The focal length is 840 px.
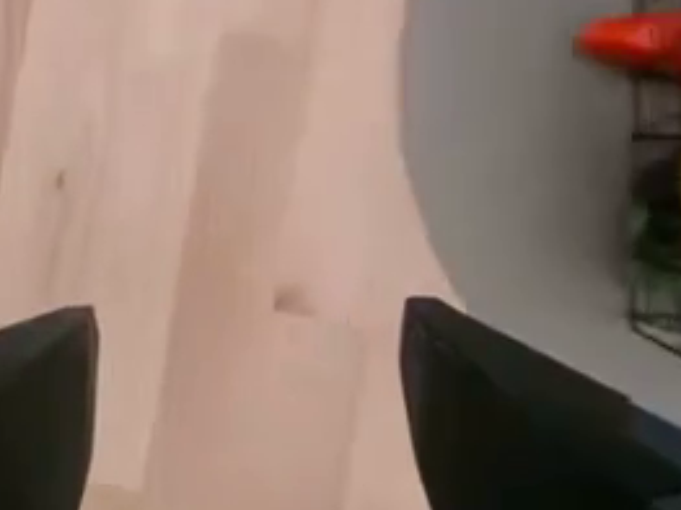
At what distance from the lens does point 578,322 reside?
16.86 inches

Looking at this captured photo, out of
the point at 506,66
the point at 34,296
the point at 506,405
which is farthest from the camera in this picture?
the point at 506,66

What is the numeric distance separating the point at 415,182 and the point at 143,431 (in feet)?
0.566

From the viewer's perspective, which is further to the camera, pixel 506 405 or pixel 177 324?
pixel 177 324

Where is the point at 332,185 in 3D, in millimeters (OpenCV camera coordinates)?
(-5, -33, 406)

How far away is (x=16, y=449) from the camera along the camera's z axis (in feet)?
0.228

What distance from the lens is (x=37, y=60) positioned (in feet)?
1.278

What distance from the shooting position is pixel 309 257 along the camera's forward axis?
393mm

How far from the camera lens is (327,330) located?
1.272ft

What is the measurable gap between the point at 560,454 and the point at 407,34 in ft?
1.214

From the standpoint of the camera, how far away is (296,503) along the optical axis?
0.377 m

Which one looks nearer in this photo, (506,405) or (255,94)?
(506,405)

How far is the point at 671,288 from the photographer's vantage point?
0.415m

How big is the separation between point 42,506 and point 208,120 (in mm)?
335

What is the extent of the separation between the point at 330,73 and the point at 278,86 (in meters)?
0.026

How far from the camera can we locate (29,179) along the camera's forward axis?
0.374 metres

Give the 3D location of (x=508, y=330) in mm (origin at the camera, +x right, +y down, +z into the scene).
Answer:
(75, 35, 423)

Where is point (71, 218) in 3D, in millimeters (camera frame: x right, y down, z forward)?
(-124, -16, 374)

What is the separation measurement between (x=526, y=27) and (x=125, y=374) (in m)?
0.253

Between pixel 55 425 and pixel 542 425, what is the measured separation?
4.5 cm

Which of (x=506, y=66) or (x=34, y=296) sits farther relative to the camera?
(x=506, y=66)

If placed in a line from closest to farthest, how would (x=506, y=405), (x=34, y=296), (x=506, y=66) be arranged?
(x=506, y=405), (x=34, y=296), (x=506, y=66)

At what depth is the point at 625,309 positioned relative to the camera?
43.4 cm
